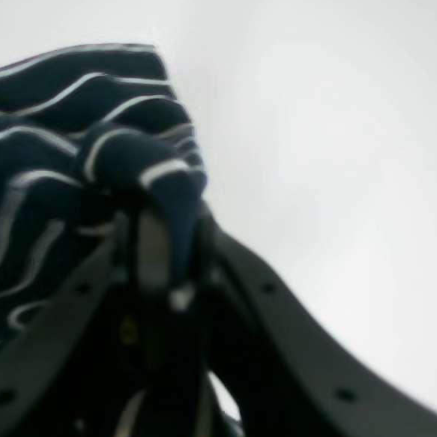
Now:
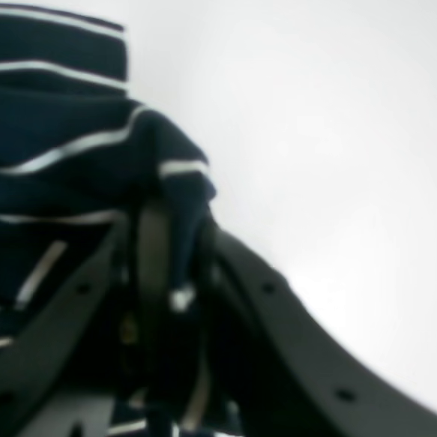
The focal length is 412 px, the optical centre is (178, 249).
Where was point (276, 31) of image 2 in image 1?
[299, 275]
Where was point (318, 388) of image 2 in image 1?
on the gripper
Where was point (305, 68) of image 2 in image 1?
[324, 310]
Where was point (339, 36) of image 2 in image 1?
[360, 277]
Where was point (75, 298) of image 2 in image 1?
on the gripper
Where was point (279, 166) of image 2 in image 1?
hidden
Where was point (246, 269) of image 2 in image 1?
on the gripper
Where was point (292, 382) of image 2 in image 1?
on the gripper
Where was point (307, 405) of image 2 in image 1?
on the gripper
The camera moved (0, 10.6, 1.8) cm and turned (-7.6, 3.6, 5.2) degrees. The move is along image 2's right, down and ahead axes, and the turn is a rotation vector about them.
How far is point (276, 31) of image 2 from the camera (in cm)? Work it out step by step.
Same point in image 1: (299, 275)
Lens distortion: small
Corrected for the turn = (299, 275) rotated by (7.6, -3.6, -5.2) degrees = (271, 211)
Parallax in y = 211 − 31 = 180 px
Pixels from centre = 211 − 249 = -38 px
Depth = (focal length × move down − pixels from centre × move ahead) ÷ parallax = (412 × 10.6 − (-38) × 1.8) ÷ 180 = (4367.2 − (-68.4)) ÷ 180 = 4435.6 ÷ 180 = 24.6 cm
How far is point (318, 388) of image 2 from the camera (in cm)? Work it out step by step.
Same point in image 1: it moves with the camera, so can't triangulate
Depth ≈ 5.9 cm
